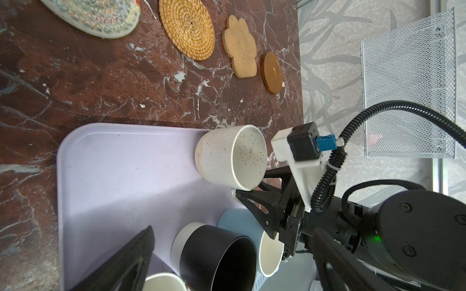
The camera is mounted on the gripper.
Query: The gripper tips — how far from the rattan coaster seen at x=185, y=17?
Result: 310 mm.
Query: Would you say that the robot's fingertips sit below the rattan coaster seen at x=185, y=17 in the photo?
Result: Yes.
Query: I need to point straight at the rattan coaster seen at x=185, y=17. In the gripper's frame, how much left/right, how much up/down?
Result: 73 mm left and 142 mm up.
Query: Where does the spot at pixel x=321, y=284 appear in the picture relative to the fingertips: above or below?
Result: Below.
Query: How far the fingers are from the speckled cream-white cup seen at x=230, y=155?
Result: 125 mm.
